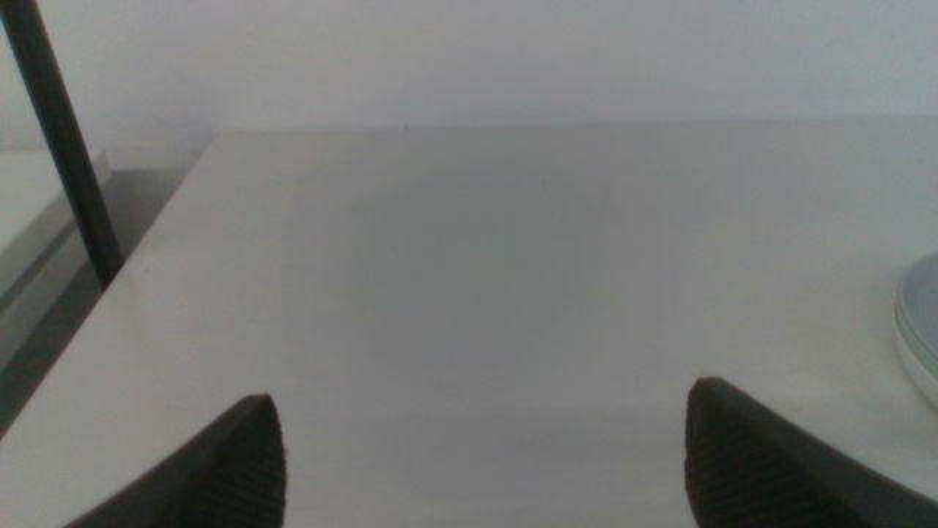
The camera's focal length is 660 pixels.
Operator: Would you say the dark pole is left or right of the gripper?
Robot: Left
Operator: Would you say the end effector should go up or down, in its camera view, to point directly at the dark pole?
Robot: Up
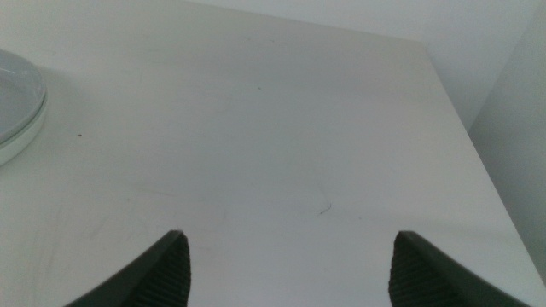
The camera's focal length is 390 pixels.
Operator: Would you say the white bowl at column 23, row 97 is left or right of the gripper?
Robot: Left
